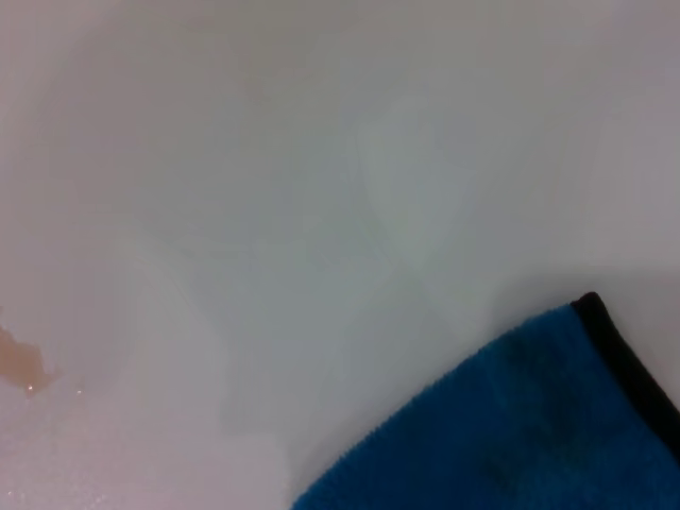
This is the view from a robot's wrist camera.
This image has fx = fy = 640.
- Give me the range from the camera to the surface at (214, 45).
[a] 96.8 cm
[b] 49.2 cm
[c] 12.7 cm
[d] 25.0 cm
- d
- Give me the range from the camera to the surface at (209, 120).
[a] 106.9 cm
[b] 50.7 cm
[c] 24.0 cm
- c
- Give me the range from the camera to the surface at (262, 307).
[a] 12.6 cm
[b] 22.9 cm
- b
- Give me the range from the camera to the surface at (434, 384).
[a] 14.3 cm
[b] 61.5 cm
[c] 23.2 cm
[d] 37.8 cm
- c
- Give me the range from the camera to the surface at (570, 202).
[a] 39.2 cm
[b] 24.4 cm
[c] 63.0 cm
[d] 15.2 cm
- b
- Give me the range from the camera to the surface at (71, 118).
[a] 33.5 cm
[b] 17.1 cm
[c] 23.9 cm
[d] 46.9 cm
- c
